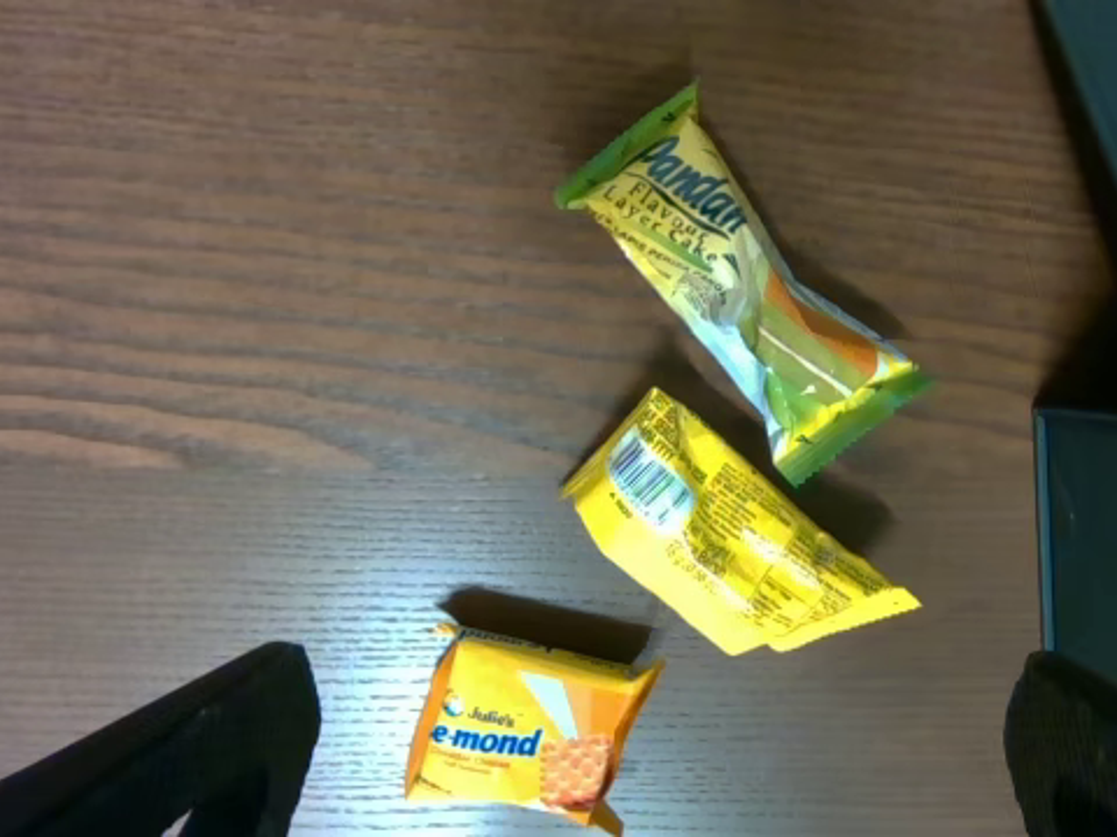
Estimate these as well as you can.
Vertical direction of the yellow snack packet seen at (694, 524) from the green packet seen at (824, 380) in the frame: down
Horizontal centring requires the green packet seen at (824, 380) to move toward the left.
